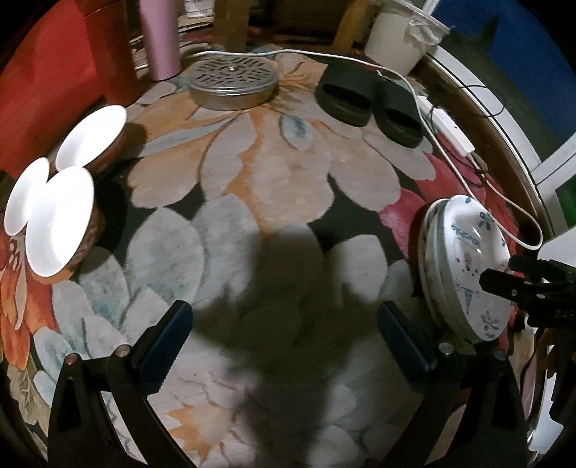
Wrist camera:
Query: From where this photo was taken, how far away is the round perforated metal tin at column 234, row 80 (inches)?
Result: 9.3 inches.
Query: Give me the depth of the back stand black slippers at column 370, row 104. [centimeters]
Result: 28.5 centimeters.
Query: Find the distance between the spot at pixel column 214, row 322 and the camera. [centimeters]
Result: 17.3 centimeters.
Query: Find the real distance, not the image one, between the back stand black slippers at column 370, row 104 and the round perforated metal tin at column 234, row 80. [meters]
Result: 0.209 meters.
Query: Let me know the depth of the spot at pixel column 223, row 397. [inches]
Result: 5.9 inches.
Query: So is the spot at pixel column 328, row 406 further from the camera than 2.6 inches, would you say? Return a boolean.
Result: True
